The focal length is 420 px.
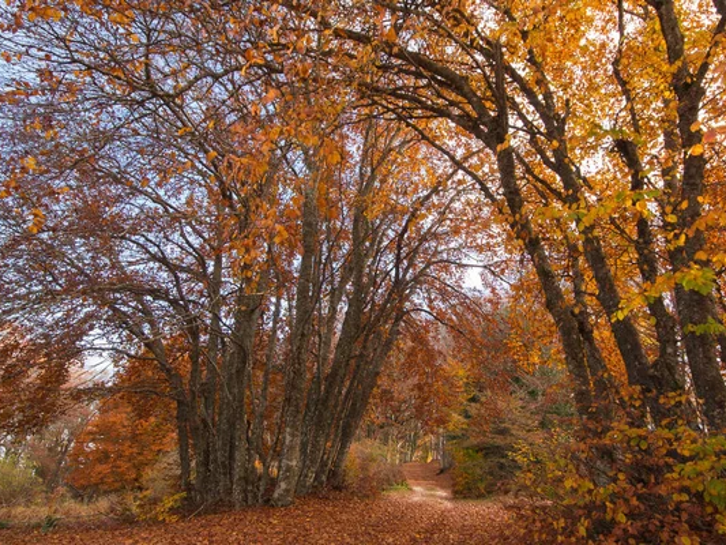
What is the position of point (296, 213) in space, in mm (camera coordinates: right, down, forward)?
(-502, -449, 3217)

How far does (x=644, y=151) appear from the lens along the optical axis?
6.20 metres

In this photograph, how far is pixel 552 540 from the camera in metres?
3.72

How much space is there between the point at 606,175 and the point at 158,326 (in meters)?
8.02

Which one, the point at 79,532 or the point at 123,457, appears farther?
the point at 123,457

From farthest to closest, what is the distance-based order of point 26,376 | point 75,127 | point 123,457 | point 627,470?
point 123,457
point 26,376
point 75,127
point 627,470

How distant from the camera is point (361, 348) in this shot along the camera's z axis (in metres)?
10.6

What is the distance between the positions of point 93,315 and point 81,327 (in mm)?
221

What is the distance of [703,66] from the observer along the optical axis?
377cm

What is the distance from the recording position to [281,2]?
3872mm

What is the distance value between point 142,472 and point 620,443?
1795 centimetres

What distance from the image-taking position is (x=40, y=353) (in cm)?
625

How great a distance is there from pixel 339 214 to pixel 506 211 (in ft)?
21.8

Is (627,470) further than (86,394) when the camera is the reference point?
No

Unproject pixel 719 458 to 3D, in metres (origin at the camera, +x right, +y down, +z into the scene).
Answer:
(2.63, 1.37, 3.02)

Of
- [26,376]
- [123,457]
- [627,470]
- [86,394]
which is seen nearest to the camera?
[627,470]

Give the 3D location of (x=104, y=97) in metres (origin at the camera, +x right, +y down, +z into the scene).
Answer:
(-2.43, -1.65, 4.06)

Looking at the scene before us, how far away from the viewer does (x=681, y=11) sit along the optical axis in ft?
20.1

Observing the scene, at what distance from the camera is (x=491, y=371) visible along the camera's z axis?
11.5 m

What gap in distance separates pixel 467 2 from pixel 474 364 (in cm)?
852

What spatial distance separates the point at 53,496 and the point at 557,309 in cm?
1773

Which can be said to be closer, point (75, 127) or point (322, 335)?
point (75, 127)

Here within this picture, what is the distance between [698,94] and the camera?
387 cm
